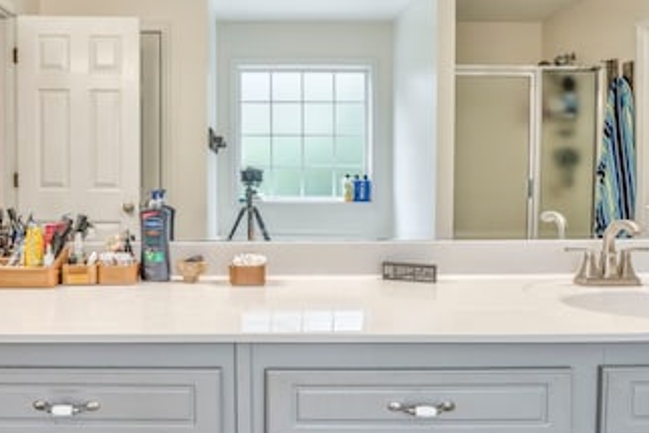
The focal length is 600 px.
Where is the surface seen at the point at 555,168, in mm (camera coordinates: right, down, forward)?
(641, -142, 1790)

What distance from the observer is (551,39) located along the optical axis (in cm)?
174

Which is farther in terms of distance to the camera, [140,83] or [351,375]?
[140,83]

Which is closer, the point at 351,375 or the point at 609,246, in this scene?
the point at 351,375

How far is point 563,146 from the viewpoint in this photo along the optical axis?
5.86ft

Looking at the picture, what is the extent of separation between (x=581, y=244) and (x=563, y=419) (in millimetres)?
725

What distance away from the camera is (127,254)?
1593 mm

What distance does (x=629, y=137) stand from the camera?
1.81m

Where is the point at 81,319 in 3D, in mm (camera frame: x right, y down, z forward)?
(-497, 209, 1178)

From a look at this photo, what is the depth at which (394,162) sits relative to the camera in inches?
68.2

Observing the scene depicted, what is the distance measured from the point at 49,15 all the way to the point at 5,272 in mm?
727

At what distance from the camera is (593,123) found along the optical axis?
5.89 feet

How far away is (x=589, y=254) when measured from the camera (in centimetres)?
173

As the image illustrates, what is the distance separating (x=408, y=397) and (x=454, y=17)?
1078 millimetres

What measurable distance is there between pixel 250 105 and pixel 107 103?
411 millimetres

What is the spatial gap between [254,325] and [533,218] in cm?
97

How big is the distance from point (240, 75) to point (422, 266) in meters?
0.73

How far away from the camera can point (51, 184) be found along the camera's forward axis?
5.31 feet

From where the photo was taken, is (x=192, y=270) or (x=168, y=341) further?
(x=192, y=270)

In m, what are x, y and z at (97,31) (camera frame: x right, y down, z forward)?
(-0.65, -0.53, 1.60)

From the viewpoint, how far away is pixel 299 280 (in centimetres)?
168
